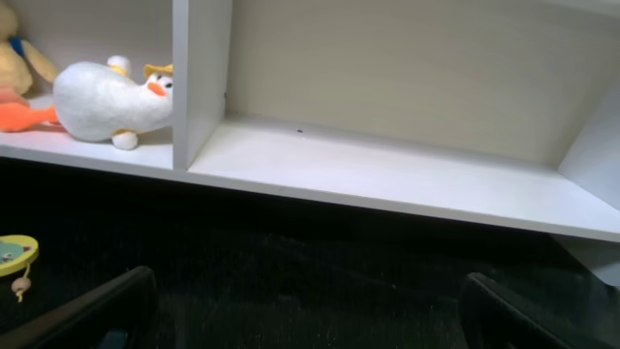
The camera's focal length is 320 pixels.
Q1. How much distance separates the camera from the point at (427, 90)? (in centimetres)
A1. Roughly 47.8 cm

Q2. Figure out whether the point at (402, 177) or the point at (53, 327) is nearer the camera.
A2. The point at (53, 327)

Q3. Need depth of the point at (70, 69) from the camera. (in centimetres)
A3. Roughly 30.8 cm

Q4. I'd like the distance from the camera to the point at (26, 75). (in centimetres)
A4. Roughly 37.8 cm

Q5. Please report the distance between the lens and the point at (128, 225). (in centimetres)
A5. Roughly 35.4 cm

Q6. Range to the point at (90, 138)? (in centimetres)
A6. Roughly 31.9 cm

